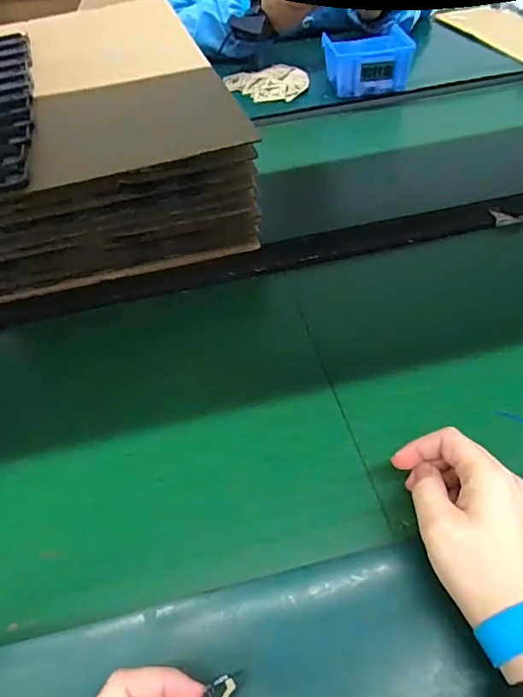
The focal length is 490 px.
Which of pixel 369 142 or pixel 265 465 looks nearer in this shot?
pixel 265 465

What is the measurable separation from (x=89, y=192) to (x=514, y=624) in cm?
45.9

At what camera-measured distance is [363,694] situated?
0.278 metres

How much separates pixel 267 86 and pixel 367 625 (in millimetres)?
795

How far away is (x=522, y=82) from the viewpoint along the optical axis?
2.648ft

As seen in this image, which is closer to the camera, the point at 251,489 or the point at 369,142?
the point at 251,489

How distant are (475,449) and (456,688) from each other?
13.6cm

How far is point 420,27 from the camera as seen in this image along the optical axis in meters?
1.073

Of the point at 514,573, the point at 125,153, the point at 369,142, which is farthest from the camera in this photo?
the point at 369,142

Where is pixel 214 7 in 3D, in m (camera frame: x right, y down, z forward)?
(-0.086, -0.628, 0.896)

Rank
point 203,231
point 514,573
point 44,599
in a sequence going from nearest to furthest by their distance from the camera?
point 514,573 < point 44,599 < point 203,231

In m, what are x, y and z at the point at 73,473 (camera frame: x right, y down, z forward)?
(-0.150, 0.100, 0.388)

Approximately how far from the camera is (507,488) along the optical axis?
0.283 m

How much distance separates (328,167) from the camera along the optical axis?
0.720 metres

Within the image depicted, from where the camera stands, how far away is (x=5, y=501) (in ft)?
1.228

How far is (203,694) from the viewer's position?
244 millimetres

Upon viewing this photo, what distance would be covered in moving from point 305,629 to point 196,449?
0.163 meters

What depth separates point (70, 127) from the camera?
516mm

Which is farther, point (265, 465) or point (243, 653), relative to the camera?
point (265, 465)

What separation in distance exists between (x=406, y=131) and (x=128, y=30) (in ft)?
1.585

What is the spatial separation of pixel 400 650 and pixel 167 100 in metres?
0.543

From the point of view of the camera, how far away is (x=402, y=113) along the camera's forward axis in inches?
33.28

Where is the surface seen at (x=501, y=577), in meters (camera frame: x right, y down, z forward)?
(0.129, 0.124, 0.263)
